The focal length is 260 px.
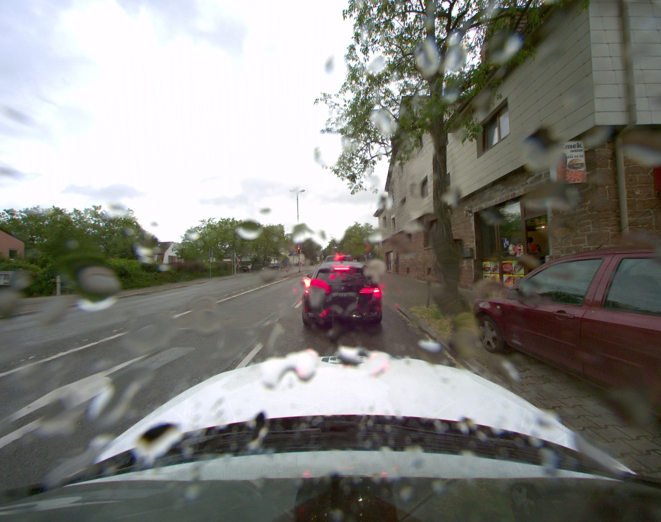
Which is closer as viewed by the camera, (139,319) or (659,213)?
(659,213)

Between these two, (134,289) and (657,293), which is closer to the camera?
(657,293)

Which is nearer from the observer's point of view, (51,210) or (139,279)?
(139,279)

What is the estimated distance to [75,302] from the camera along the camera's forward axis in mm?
12460

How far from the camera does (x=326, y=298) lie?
5453 millimetres

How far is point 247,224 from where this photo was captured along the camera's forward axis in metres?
57.9

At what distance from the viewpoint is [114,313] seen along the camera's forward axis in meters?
8.83

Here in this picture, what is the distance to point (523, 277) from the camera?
320cm

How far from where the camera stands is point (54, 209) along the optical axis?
56.1 meters

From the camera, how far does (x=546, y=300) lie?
275 cm

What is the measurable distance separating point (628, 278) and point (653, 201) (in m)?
5.15

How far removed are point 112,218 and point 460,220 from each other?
207ft

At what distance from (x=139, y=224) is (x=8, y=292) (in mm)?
45429

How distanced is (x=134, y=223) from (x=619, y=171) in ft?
229

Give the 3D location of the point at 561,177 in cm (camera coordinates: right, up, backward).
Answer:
(487, 174, -519)

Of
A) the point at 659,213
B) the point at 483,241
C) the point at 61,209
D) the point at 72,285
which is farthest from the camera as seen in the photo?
the point at 61,209

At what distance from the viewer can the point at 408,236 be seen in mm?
18762

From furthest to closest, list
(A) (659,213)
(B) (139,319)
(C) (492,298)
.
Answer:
(B) (139,319), (A) (659,213), (C) (492,298)

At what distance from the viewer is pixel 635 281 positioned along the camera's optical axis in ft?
7.11

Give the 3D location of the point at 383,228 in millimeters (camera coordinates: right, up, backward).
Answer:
(5271, 3191, -25112)

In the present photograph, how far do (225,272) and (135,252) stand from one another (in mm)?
16743

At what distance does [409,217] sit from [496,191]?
840 cm

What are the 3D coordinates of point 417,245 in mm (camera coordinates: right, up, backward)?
(5533, 947, -15877)
